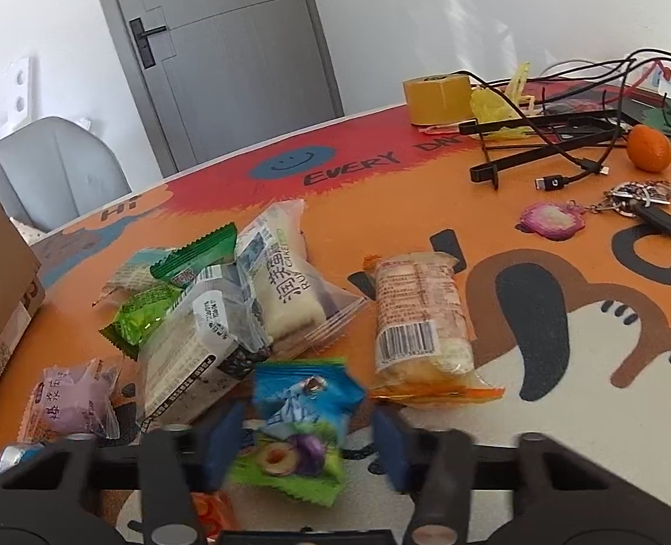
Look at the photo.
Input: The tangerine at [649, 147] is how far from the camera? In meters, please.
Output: 0.286 metres
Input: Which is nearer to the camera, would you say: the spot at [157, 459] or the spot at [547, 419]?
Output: the spot at [157, 459]
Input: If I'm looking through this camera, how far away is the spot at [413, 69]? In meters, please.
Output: 1.236 metres
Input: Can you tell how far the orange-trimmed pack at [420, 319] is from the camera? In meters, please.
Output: 0.177 metres
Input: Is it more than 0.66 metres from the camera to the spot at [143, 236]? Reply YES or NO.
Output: NO
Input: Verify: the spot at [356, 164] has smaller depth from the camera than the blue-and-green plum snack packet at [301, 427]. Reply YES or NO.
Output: NO
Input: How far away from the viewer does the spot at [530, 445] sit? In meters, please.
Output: 0.083 metres
